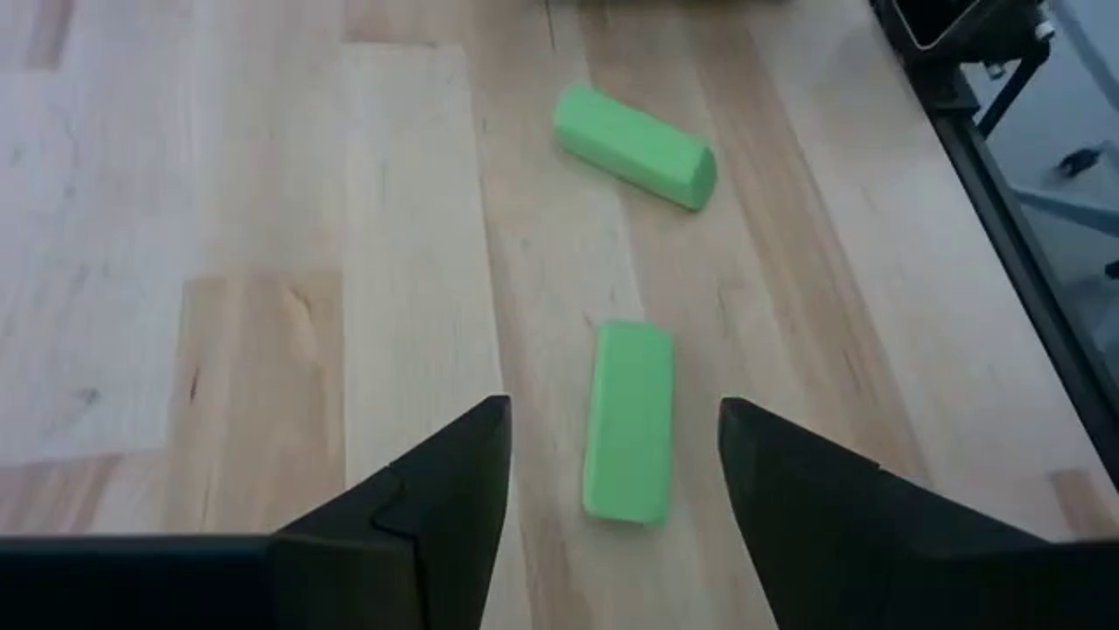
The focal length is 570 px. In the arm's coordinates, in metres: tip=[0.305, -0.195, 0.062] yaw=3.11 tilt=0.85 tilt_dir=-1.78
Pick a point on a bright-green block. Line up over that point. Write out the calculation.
Bright-green block: pixel (626, 464)
Spot straight below the gripper: (562, 479)
Offset right in the picture ≈ 0.017 m
Offset up in the picture ≈ 0.004 m
Picture right, in the arm's axes = (cos(yaw), sin(yaw)) = (cos(3.11), sin(3.11)) = (-1.000, 0.032)
Picture up, in the arm's axes = (-sin(yaw), cos(yaw)) = (-0.032, -1.000)
Move = offset right × picture right + offset up × picture up = 0.017 × (-1.000, 0.032) + 0.004 × (-0.032, -1.000) = (-0.017, -0.003) m
Goal = tip + move = (0.305, -0.195) + (-0.017, -0.003) = (0.288, -0.198) m
Distance to move = √((-0.017)² + (-0.003)²) = 0.017 m
Already lined up (within 0.02 m)? 0.017 < 0.02, so yes
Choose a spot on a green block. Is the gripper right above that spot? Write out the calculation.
Green block: pixel (612, 133)
Spot straight below the gripper: (562, 479)
Offset right in the picture ≈ 0.013 m
Offset up in the picture ≈ 0.111 m
Picture right, in the arm's axes = (cos(yaw), sin(yaw)) = (cos(3.11), sin(3.11)) = (-1.000, 0.032)
Picture up, in the arm's axes = (-sin(yaw), cos(yaw)) = (-0.032, -1.000)
Move = offset right × picture right + offset up × picture up = 0.013 × (-1.000, 0.032) + 0.111 × (-0.032, -1.000) = (-0.017, -0.111) m
Goal = tip + move = (0.305, -0.195) + (-0.017, -0.111) = (0.288, -0.306) m
Distance to move = √((-0.017)² + (-0.111)²) = 0.112 m
Lined up (within 0.02 m)? 0.112 ≥ 0.02, so no
